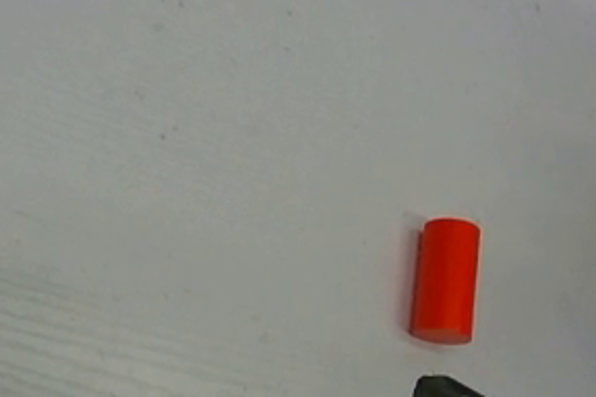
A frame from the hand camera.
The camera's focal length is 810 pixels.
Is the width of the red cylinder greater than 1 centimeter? Yes
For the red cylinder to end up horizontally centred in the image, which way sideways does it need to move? Left
